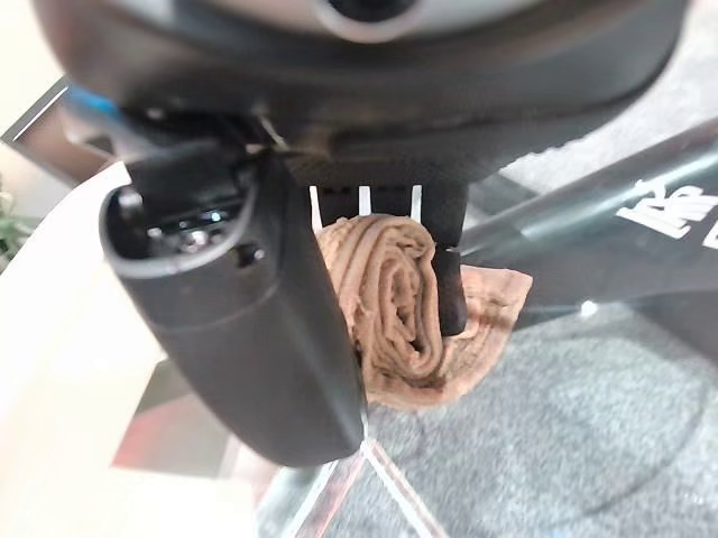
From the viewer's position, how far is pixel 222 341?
0.062 metres

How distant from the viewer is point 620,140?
1.886ft

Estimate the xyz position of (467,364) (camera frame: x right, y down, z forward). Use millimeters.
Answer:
(39, 31, 122)

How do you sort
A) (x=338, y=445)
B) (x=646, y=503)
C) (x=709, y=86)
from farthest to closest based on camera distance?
(x=709, y=86)
(x=646, y=503)
(x=338, y=445)

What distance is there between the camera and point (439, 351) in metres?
0.111

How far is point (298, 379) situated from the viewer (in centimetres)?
7.4

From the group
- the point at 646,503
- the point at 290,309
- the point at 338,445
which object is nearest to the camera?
the point at 290,309

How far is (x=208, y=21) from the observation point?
41mm

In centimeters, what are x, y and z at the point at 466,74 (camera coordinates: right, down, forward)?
(1.5, -2.8, 4.7)

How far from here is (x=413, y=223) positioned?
101 millimetres

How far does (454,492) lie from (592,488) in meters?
0.150

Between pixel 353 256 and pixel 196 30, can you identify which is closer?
pixel 196 30

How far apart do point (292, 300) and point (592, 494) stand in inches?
18.36

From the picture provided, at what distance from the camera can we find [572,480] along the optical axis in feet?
1.252

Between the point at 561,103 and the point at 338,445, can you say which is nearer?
the point at 561,103

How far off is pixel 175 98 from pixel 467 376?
4.46 inches

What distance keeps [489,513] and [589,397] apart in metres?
0.182

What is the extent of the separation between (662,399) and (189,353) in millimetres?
499

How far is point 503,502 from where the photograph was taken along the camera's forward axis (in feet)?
1.304

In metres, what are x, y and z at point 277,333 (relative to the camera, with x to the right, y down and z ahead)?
(-0.015, 0.011, 0.066)

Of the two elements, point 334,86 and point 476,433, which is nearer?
point 334,86

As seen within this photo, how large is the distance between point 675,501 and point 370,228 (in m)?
0.462

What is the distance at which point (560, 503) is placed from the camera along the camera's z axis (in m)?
0.376
